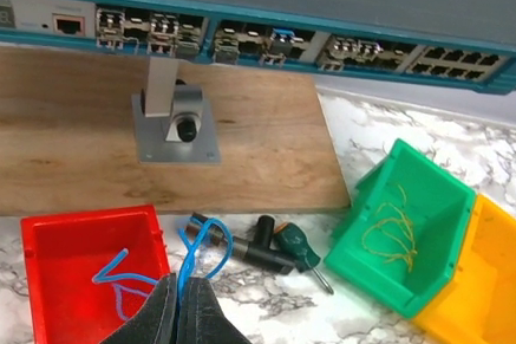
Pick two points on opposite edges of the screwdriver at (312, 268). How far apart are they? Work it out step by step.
Real size ≈ 9.9 cm
Endpoints: (281, 226), (331, 293)
Size in the image = √((331 - 281)² + (293 - 226)²) = 84 px
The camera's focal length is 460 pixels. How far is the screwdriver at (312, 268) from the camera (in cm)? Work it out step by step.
Distance = focal length × real size / size in the image = 460 × 9.9 / 84 = 54.2 cm
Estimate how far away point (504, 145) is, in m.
0.753
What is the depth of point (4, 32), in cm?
24.9
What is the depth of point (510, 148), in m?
0.755
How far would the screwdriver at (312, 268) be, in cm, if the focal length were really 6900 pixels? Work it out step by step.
Distance = focal length × real size / size in the image = 6900 × 9.9 / 84 = 813.2 cm
